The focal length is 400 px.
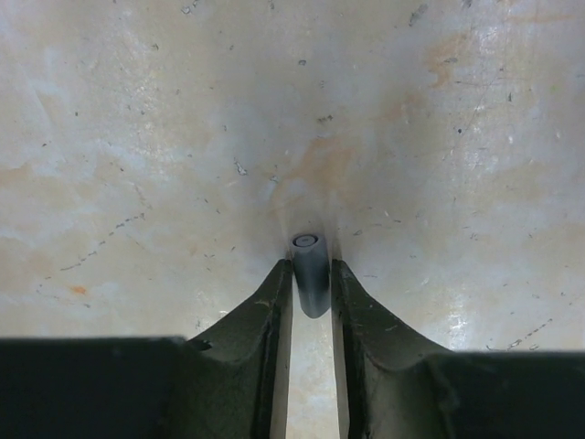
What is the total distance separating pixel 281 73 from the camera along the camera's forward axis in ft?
0.391

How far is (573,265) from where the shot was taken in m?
0.137

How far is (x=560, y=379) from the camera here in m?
0.031

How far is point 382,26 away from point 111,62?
83mm

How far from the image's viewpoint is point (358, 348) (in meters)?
0.072

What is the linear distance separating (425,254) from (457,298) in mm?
25

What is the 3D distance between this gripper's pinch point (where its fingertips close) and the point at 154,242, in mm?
61

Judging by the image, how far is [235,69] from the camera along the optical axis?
0.120m

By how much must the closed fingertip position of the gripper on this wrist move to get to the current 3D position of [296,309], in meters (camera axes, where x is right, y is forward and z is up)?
(-0.006, 0.013, -0.018)

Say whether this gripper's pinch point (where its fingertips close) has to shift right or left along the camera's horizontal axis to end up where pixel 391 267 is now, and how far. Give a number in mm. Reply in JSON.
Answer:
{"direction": "right", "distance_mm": 30}

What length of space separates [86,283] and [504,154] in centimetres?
16.6

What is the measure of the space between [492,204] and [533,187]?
1.4cm

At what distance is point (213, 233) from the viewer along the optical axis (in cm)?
14.9

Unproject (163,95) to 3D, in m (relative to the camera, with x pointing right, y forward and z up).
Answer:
(-0.041, 0.127, 0.039)

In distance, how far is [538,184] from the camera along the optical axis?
0.125 m

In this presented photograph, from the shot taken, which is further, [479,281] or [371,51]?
[479,281]

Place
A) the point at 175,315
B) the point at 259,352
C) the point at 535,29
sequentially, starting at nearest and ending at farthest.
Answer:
the point at 259,352 < the point at 535,29 < the point at 175,315

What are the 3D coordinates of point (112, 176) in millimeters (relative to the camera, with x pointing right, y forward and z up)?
(-63, 142, 15)

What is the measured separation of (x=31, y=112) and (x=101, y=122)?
0.024m

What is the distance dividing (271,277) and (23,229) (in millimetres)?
105

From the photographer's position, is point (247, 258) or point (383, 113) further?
point (247, 258)

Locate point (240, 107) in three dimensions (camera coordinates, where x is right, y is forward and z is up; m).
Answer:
(-0.016, 0.125, 0.035)

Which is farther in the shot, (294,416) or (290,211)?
(294,416)

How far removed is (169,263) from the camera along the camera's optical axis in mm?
158

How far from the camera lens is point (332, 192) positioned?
0.135 metres

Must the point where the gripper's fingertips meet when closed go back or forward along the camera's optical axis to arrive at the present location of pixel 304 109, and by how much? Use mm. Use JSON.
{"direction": "back", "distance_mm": 26}

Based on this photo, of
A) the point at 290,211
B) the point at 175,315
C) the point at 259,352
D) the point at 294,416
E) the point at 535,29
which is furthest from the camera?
the point at 294,416
